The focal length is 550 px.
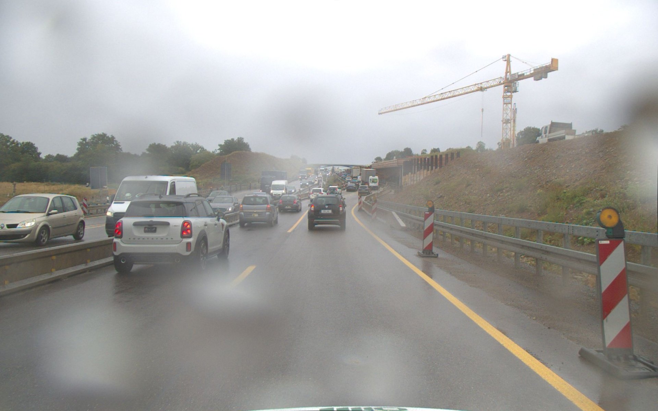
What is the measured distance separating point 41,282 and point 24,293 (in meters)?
0.46

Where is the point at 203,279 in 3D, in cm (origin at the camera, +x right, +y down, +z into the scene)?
(-251, 142, 1059)

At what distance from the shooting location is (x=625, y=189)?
65.5 feet

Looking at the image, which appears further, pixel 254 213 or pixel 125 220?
pixel 254 213

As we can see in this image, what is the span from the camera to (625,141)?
26.6m

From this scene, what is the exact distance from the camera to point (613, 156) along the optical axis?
25939 millimetres

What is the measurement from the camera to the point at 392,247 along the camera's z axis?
1549 centimetres

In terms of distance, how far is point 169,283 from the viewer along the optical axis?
10350 mm

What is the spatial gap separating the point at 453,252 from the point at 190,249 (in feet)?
29.9

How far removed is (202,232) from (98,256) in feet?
8.92

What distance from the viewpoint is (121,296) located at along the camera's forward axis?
10.4 metres

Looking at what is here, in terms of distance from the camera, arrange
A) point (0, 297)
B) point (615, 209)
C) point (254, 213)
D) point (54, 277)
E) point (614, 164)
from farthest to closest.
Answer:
1. point (254, 213)
2. point (614, 164)
3. point (615, 209)
4. point (54, 277)
5. point (0, 297)

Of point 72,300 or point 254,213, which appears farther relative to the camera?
point 254,213

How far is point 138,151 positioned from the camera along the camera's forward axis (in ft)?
34.4

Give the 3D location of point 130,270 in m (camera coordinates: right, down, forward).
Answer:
(-3.97, 1.26, 10.74)

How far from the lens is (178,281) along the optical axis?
34.3ft

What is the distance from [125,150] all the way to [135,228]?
142cm

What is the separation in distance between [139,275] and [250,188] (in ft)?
56.3

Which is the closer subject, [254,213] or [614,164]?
[614,164]

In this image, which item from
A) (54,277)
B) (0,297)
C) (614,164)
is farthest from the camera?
(614,164)

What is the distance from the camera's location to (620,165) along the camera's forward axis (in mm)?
23800

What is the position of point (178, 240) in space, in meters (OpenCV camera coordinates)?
(-2.97, 0.70, 10.51)

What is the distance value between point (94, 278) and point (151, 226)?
1.40 metres
